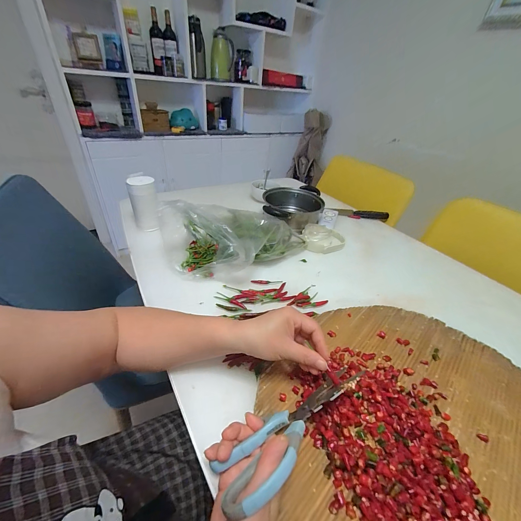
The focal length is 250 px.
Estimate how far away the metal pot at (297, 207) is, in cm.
80.5
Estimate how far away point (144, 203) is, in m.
0.657
